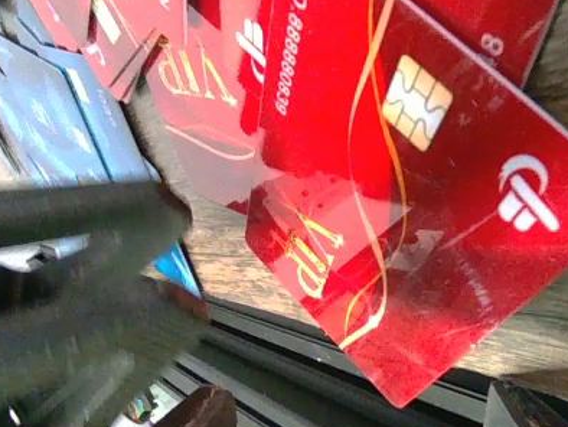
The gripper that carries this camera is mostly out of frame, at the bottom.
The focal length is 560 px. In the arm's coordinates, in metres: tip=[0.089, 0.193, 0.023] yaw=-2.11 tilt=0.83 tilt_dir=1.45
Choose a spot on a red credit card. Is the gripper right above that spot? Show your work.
Red credit card: pixel (420, 201)
Spot straight below the gripper: (420, 362)
Gap right in the image ≈ -0.005 m
Gap up in the image ≈ 0.037 m
Image right, in the arm's axes = (cos(yaw), sin(yaw)) = (cos(-2.11), sin(-2.11)) = (-0.513, -0.858)
Image up, in the arm's axes = (-sin(yaw), cos(yaw)) = (0.858, -0.513)
Move = gap right × image right + gap up × image up = -0.005 × (-0.513, -0.858) + 0.037 × (0.858, -0.513) = (0.034, -0.015) m
Goal = tip + move = (0.089, 0.193) + (0.034, -0.015) = (0.123, 0.178) m
Length of the move = √(0.034² + (-0.015)²) = 0.037 m
Lined up (within 0.02 m)? 0.037 ≥ 0.02, so no
